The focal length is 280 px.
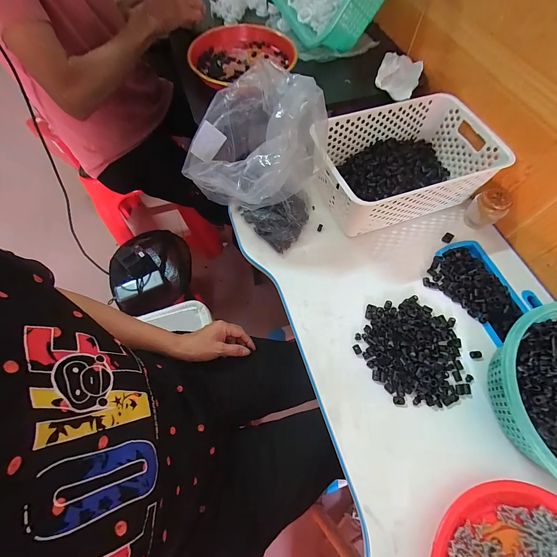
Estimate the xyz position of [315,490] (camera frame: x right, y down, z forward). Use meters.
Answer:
(0.061, 0.343, 0.451)

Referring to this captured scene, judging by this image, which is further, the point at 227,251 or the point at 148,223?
the point at 148,223

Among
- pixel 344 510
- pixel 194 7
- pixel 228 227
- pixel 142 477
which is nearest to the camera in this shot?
pixel 142 477

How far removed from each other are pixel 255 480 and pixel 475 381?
0.369 m

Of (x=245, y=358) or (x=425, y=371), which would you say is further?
(x=245, y=358)

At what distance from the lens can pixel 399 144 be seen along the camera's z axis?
625 mm

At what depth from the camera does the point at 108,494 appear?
8.41 inches

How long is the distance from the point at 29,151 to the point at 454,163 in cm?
186.5

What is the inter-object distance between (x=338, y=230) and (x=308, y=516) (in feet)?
2.761

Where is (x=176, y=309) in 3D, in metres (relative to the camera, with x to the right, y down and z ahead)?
(-0.254, 0.078, 0.693)

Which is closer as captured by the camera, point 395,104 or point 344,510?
point 395,104

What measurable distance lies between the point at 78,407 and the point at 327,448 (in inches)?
15.10

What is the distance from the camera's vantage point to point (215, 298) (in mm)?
1226

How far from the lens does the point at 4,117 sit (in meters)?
1.337

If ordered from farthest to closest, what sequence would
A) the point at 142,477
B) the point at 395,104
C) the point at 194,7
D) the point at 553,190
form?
the point at 194,7 > the point at 395,104 > the point at 553,190 > the point at 142,477

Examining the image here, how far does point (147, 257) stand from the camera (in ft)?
2.720

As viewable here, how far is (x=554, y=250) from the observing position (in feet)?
1.550

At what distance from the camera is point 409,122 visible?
0.605 m

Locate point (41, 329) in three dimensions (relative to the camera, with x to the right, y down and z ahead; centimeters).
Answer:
(-20.1, 4.3, 23.5)

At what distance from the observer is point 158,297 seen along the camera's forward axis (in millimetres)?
851

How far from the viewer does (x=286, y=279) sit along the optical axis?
492 mm

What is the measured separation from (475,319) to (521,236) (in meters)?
0.203

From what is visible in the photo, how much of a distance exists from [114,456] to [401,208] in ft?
1.678
